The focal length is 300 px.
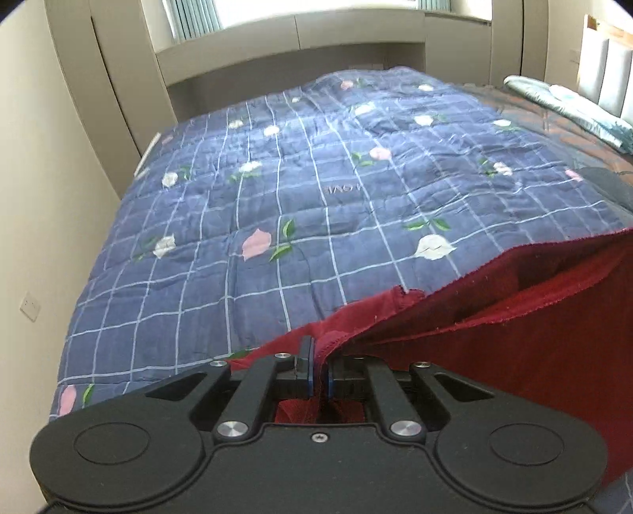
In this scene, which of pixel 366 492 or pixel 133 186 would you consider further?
pixel 133 186

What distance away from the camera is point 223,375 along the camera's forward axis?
89 millimetres

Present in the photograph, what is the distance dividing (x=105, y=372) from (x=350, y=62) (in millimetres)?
2045

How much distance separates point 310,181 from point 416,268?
0.249m

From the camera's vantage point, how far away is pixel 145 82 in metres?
1.059

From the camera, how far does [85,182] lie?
1163 millimetres

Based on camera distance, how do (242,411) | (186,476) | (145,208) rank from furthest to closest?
(145,208), (242,411), (186,476)

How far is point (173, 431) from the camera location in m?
0.055

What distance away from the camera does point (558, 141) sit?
1.963 ft

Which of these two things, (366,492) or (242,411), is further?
(242,411)

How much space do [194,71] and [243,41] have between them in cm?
28.3

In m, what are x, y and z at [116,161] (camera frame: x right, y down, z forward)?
(-1.175, -0.645, 1.327)

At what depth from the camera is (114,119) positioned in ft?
3.757

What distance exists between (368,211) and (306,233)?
0.096m

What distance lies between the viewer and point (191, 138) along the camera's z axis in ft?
2.413

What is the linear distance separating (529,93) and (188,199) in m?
1.330

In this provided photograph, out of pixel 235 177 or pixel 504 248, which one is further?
pixel 235 177

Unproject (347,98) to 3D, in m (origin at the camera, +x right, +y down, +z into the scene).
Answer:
(0.078, -0.511, 0.755)

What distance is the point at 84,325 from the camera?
1.100 feet

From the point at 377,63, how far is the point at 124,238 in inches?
77.26

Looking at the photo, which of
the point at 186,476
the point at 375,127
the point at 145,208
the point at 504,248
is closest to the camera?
the point at 186,476

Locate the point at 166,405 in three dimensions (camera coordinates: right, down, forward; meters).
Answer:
(-0.040, 0.034, 0.065)

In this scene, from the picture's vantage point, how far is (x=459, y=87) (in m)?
0.914
